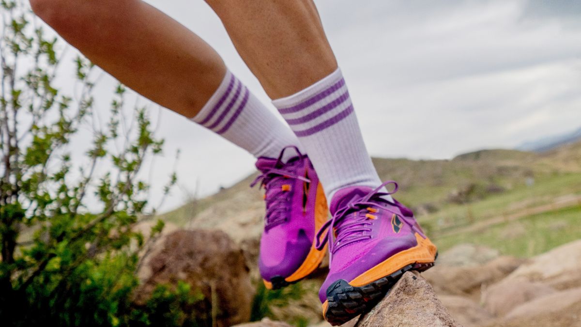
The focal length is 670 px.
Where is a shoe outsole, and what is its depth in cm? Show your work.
Location: (360, 295)
Edges: (325, 313), (433, 262)
Size in pixels = √((433 − 325)² + (313 − 262)²) = 119 px
Real size ≈ 15.0 cm
Depth = focal length × real size / size in pixels = 670 × 15.0 / 119 = 84.5 cm
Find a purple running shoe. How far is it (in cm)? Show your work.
Location: (368, 251)
Edges: (337, 324), (396, 183)
Size in pixels = √((396 − 337)² + (324 − 183)²) = 153 px
Real size ≈ 20.1 cm
Depth = focal length × real size / size in pixels = 670 × 20.1 / 153 = 88.0 cm
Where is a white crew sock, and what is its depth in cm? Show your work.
Location: (330, 134)
Edges: (307, 87), (355, 184)
Size in pixels = √((355 − 307)² + (184 − 87)²) = 108 px
Real size ≈ 14.6 cm
Depth = focal length × real size / size in pixels = 670 × 14.6 / 108 = 90.6 cm
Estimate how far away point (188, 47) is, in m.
1.007
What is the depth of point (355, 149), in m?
0.931
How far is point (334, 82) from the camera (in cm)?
87.8
